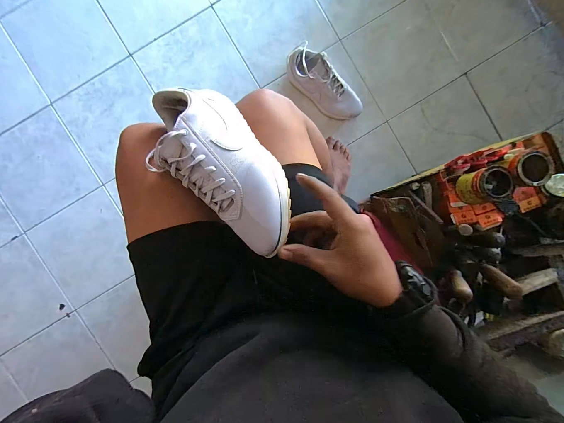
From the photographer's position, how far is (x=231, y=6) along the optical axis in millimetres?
799

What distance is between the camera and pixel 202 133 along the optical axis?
293 mm

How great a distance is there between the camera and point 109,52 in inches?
30.65

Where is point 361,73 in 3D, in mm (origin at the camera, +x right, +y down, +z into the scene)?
(260, -455, 804)

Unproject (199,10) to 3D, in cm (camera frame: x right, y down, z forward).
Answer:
(-26.7, -65.3, 79.3)

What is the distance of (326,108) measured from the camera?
76.5cm

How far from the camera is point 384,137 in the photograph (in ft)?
2.580

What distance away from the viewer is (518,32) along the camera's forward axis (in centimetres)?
80.1

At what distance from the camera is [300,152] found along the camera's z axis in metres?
0.360

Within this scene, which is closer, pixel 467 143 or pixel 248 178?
pixel 248 178

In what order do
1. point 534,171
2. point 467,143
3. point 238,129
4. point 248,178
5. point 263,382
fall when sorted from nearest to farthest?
point 263,382, point 248,178, point 238,129, point 534,171, point 467,143

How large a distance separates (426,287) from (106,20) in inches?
44.20

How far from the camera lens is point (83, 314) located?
31.45 inches

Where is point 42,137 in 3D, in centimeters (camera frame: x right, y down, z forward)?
(-77.9, -24.1, 79.6)

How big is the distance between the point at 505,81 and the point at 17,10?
159.7cm

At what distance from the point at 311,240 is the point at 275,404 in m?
0.175

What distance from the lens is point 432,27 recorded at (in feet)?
2.712

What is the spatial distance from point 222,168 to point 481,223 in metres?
0.466

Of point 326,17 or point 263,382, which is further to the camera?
point 326,17

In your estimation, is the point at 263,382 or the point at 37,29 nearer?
the point at 263,382

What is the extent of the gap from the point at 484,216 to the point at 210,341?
0.508 m

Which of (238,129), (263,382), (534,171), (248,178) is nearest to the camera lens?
(263,382)

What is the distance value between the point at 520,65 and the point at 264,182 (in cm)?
101.2
